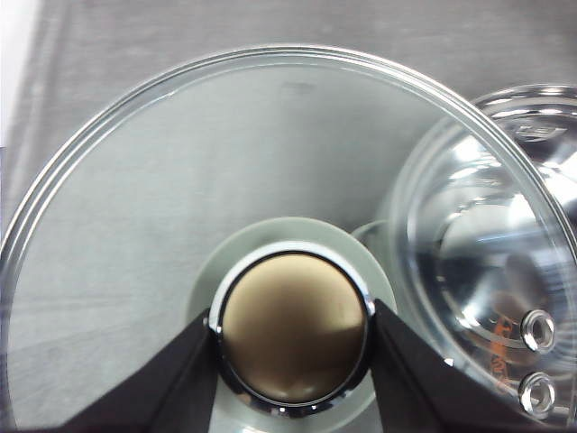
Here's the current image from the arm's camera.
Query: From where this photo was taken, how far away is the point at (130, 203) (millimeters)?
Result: Around 459 millimeters.
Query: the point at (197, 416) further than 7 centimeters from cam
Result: Yes.
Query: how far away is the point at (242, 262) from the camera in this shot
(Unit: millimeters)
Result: Looks like 112 millimeters.
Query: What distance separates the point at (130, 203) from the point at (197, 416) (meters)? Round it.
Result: I get 0.40 meters.
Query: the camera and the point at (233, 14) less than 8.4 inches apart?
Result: No.
